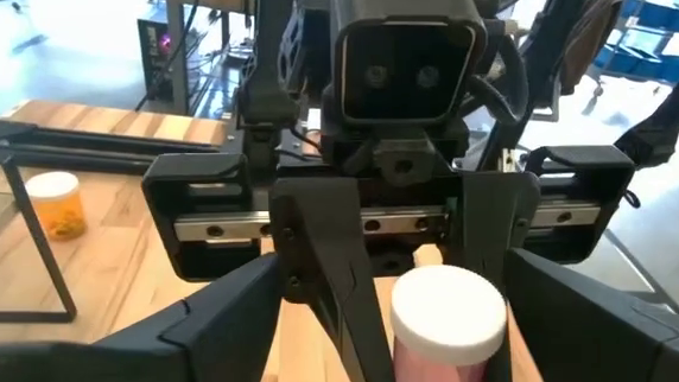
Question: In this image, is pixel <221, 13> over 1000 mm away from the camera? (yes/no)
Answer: Yes.

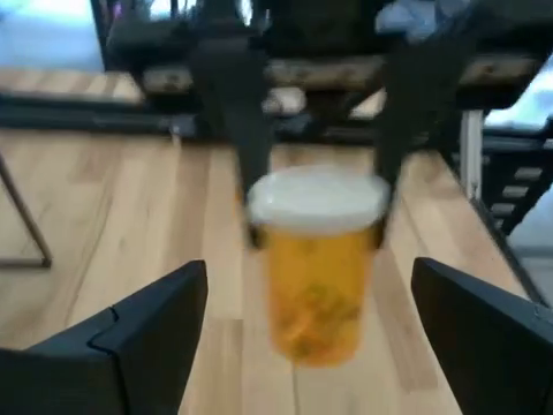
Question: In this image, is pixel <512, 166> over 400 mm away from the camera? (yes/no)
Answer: Yes.

